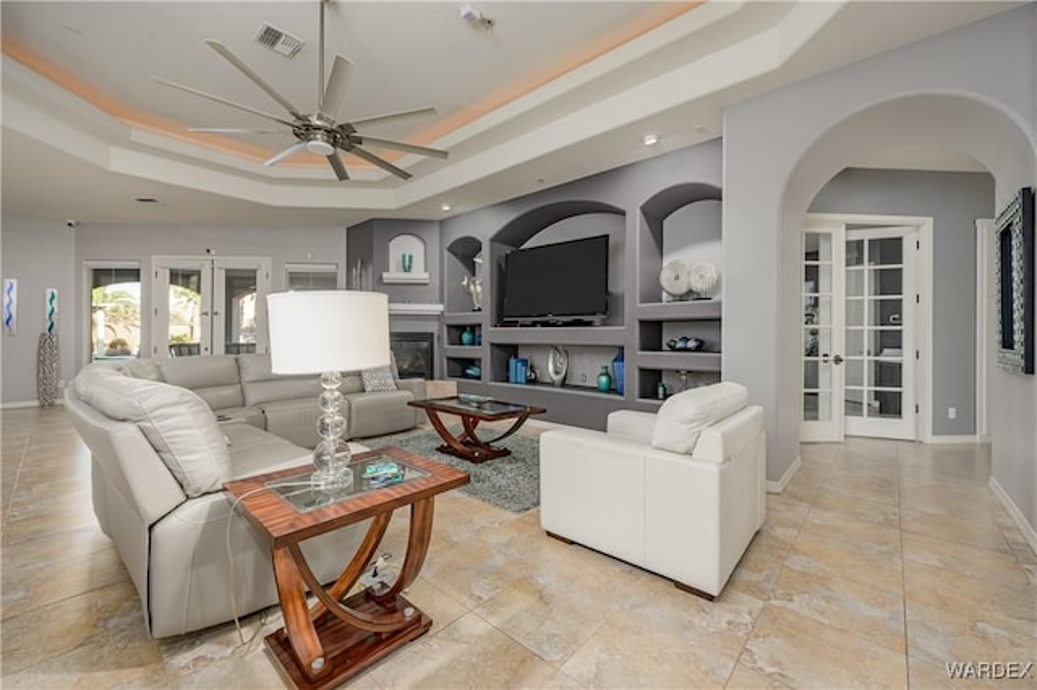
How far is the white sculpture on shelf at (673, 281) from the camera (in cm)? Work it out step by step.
Edge pixels: (675, 258), (675, 299)
Real span: about 39.6 cm
Span in pixels = 299 - 258 = 41 px
Focal length: about 470 px
Depth = focal length * real span / span in pixels = 470 * 39.6 / 41 = 454.0 cm
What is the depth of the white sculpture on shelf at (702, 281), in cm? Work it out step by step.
Edge pixels: (704, 260), (704, 298)
Real span: about 35.6 cm
Span in pixels = 298 - 260 = 38 px
Depth = focal length * real span / span in pixels = 470 * 35.6 / 38 = 440.3 cm
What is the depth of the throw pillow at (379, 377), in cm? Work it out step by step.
Edge pixels: (361, 382), (396, 376)
Real span: about 37.4 cm
Span in pixels = sqrt((396 - 361)^2 + (382 - 376)^2) = 36 px
Depth = focal length * real span / span in pixels = 470 * 37.4 / 36 = 488.3 cm
